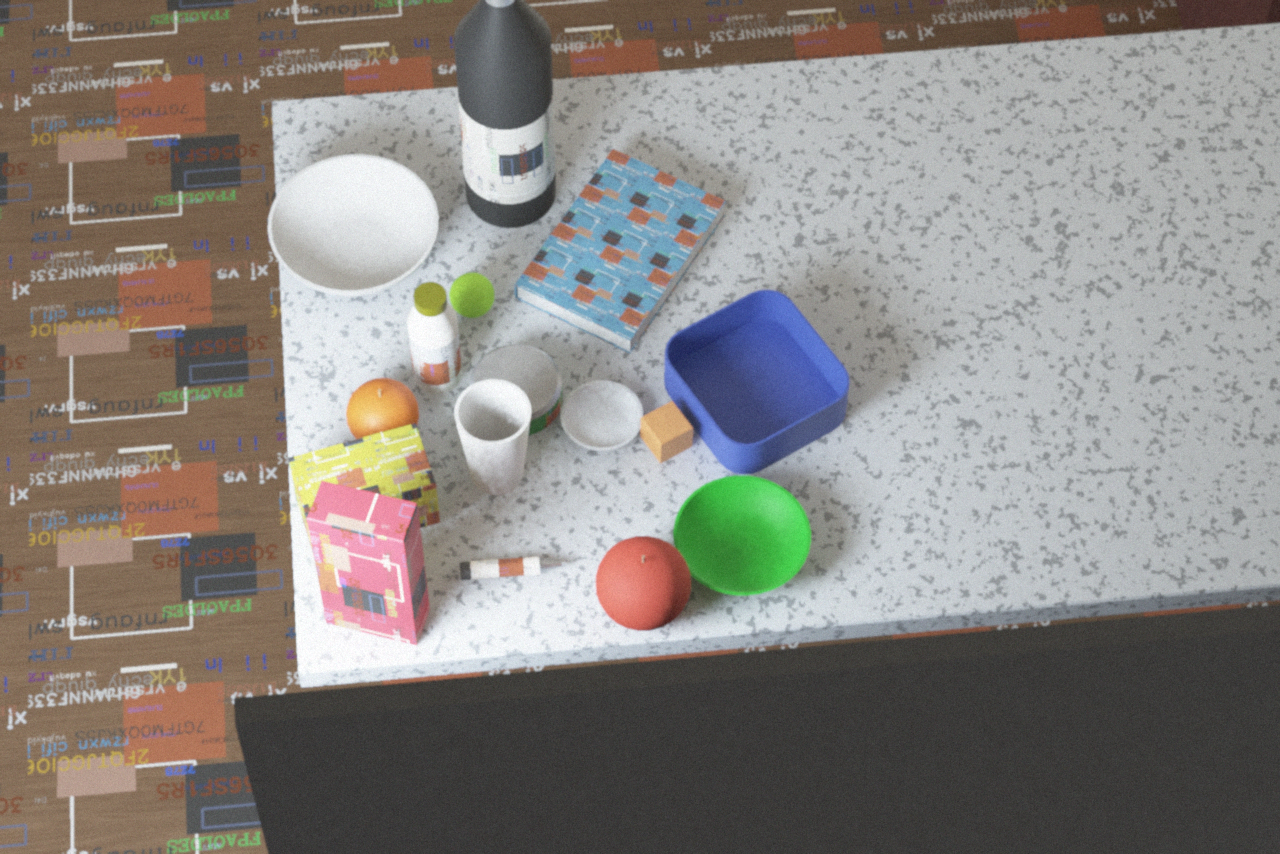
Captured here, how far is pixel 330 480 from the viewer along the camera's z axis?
2597 millimetres

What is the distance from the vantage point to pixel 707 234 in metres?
2.815

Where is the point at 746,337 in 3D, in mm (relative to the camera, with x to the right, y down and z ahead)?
(100, -84, 2759)

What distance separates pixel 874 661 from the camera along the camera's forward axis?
204.4 centimetres

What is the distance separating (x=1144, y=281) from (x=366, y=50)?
1466 mm

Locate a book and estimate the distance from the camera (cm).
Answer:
(620, 250), 278.6 cm

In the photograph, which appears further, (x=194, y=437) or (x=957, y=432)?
(x=194, y=437)

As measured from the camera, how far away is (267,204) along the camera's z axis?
3.805m

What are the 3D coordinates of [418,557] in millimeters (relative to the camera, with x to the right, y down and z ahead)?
(-189, 111, 2507)

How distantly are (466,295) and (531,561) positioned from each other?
0.279 m

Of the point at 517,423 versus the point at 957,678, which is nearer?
the point at 957,678

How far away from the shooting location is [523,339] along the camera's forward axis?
108.68 inches

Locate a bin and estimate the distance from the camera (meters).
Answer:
(756, 381), 2.734 meters

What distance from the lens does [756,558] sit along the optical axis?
8.643 ft

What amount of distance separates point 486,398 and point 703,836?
53.3 centimetres

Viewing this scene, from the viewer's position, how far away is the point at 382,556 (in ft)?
8.079

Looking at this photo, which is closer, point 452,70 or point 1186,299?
point 1186,299

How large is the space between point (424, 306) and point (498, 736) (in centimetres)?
64.4

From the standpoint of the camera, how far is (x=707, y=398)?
272.4 centimetres
